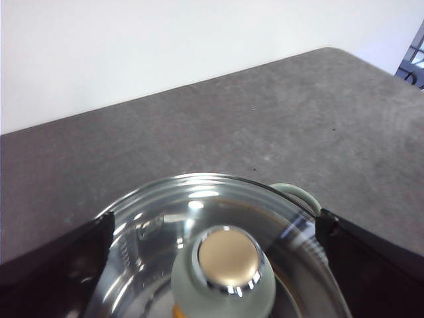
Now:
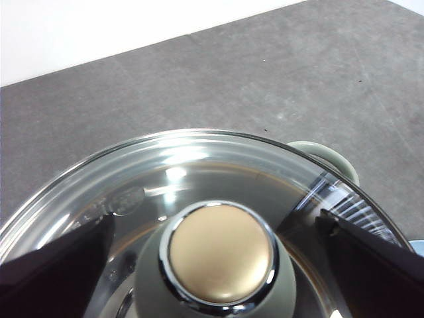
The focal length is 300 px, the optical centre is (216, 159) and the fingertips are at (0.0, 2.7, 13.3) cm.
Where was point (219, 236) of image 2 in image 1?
[228, 247]
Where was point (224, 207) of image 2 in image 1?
[231, 229]
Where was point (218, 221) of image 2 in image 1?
[227, 238]
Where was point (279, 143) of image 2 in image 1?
[264, 185]
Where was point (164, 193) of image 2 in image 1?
[180, 221]
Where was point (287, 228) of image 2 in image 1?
[274, 253]
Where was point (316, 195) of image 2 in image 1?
[295, 227]
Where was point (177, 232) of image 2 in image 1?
[202, 245]
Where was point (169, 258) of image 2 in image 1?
[198, 261]
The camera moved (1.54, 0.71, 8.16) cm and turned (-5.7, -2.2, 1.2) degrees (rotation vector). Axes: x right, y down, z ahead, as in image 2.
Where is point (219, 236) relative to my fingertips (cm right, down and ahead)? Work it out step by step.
Match in image 1: (228, 247)
Lens distortion: small
Without the rotation = (228, 247) rotated by (5.7, 2.2, -1.2) degrees = (241, 215)
Disparity in x = 241 - 219 = 22 px
Pixels from centre = 241 - 216 = 25 px
Depth = (focal length * move right - pixels from centre * move ahead) / disparity = (300 * 1.54 - 25 * 8.16) / 22 = (462 - 204) / 22 = 258 / 22 = 11.7 cm
Right of the camera = (x - centre x) * depth / focal length = (219 - 216) * 11.7 / 300 = 0.1 cm
Down from the camera = (y - centre y) * depth / focal length = (236 - 159) * 11.7 / 300 = 3.0 cm
Offset = (right, down, depth) - fingertips = (0.1, 3.0, 11.7) - (0.0, 2.7, 13.3) = (0.1, 0.3, -1.6) cm
Between the fingers? yes
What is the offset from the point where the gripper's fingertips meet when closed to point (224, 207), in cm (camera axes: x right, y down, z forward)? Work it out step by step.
Match in image 1: (231, 229)
Lens distortion: small
Without the rotation = (231, 229) rotated by (5.7, 2.2, -1.2) degrees = (243, 198)
Disparity in x = 243 - 224 = 19 px
Pixels from centre = 243 - 216 = 27 px
Depth = (focal length * move right - pixels from centre * move ahead) / disparity = (300 * 1.54 - 27 * 8.16) / 19 = (462 - 220.32) / 19 = 241.68 / 19 = 12.7 cm
Right of the camera = (x - centre x) * depth / focal length = (224 - 216) * 12.7 / 300 = 0.3 cm
Down from the camera = (y - centre y) * depth / focal length = (207 - 159) * 12.7 / 300 = 2.0 cm
Offset = (right, down, depth) - fingertips = (0.3, 2.0, 12.7) - (0.0, 2.7, 13.3) = (0.3, -0.7, -0.6) cm
Between the fingers? yes
